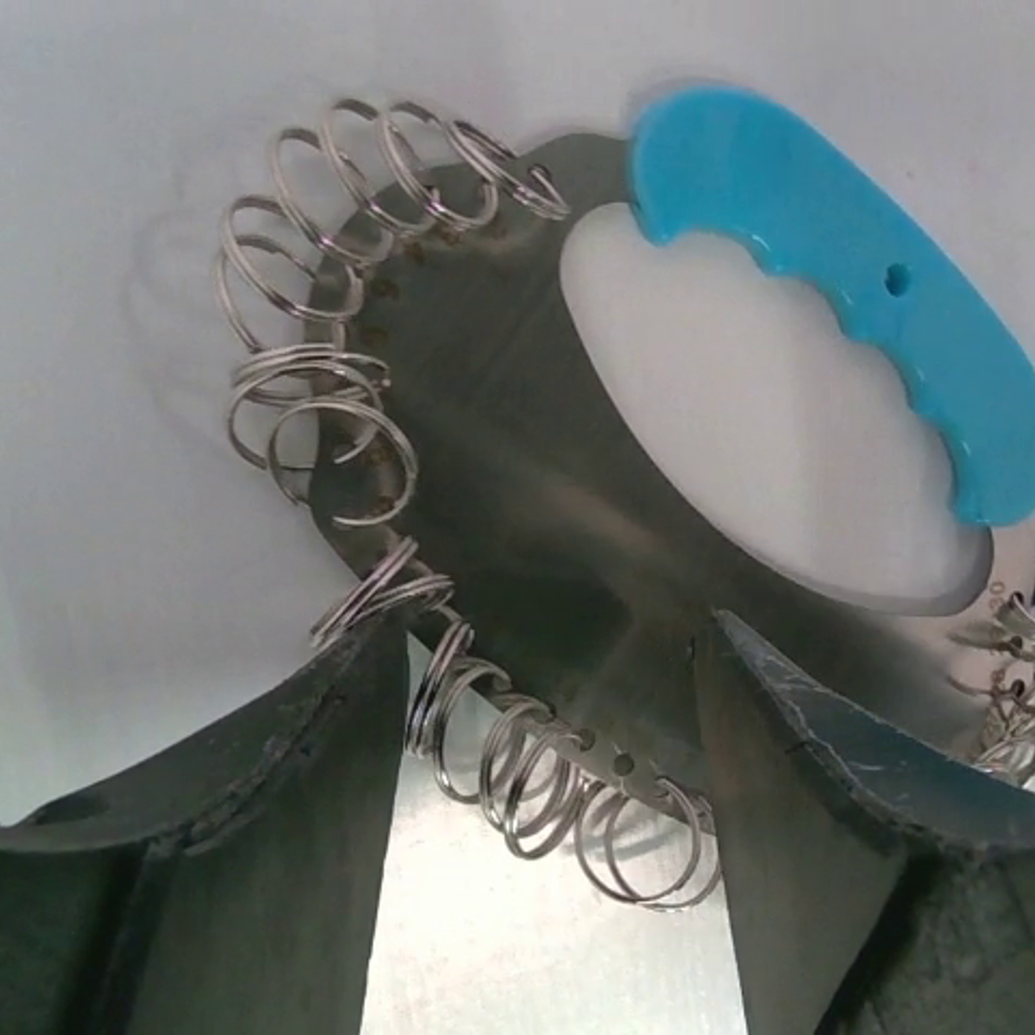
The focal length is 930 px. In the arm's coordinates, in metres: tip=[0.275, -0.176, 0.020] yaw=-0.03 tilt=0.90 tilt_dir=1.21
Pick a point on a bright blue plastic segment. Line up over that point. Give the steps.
Bright blue plastic segment: pixel (870, 300)
Going straight down, the gripper lands at: (518, 620)
Offset right in the image ≈ 0.071 m
Offset up in the image ≈ 0.060 m
Image right, in the arm's axes = (cos(yaw), sin(yaw)) = (cos(-0.03), sin(-0.03)) = (1.000, -0.030)
Image up, in the arm's axes = (-sin(yaw), cos(yaw)) = (0.030, 1.000)
Move = offset right × image right + offset up × image up = 0.071 × (1.000, -0.030) + 0.060 × (0.030, 1.000) = (0.073, 0.058) m
Target = tip + move = (0.275, -0.176) + (0.073, 0.058) = (0.348, -0.118) m
Length of the move = √(0.073² + 0.058²) = 0.093 m
Already lined up (within 0.02 m)? 0.093 ≥ 0.02, so no
